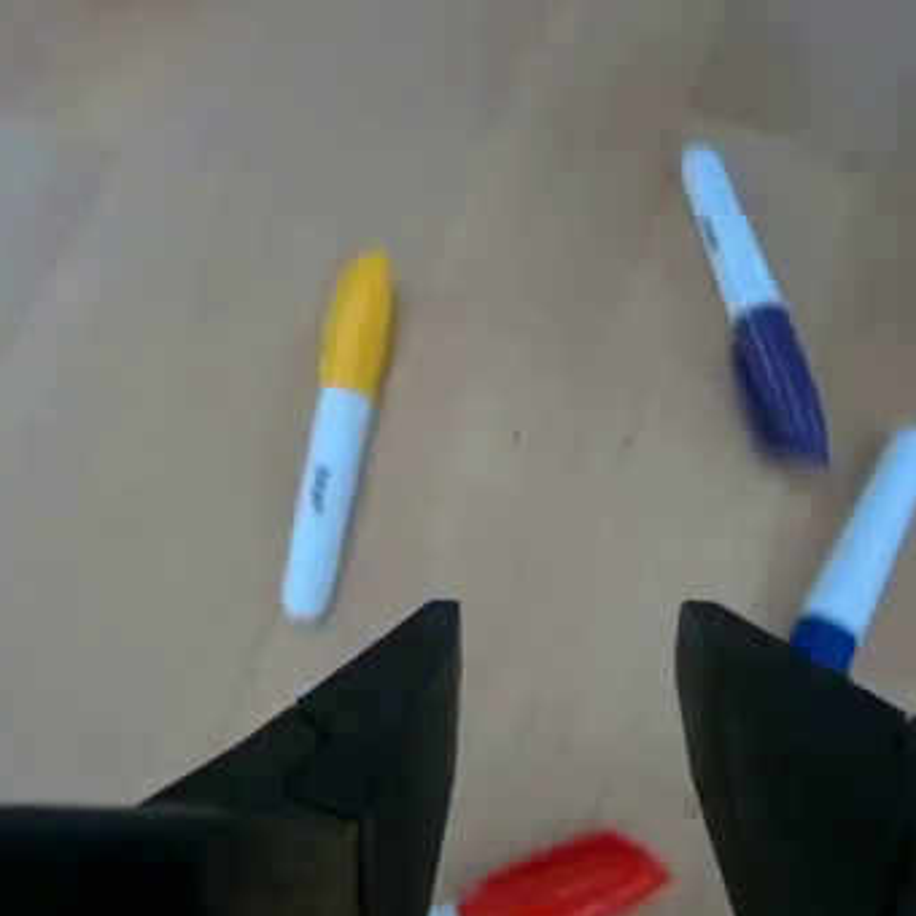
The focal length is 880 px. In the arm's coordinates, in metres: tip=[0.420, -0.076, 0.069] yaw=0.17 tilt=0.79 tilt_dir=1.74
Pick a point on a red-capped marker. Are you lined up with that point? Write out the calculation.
Red-capped marker: at (545, 890)
Going straight down, the gripper lands at: (526, 743)
Error right in the image: about 0.003 m
Error up in the image: about -0.027 m
Image right, in the arm's axes = (cos(yaw), sin(yaw)) = (cos(0.17), sin(0.17)) = (0.986, 0.169)
Image up, in the arm's axes = (-sin(yaw), cos(yaw)) = (-0.169, 0.986)
Move = error right * image right + error up * image up = 0.003 * (0.986, 0.169) + (-0.027) * (-0.169, 0.986) = (0.008, -0.026) m
New position = tip + move = (0.420, -0.076) + (0.008, -0.026) = (0.428, -0.102) m
Distance to move = sqrt(0.008^2 + (-0.026)^2) = 0.027 m
Lined up (within 0.02 m)? 0.027 >= 0.02, so no
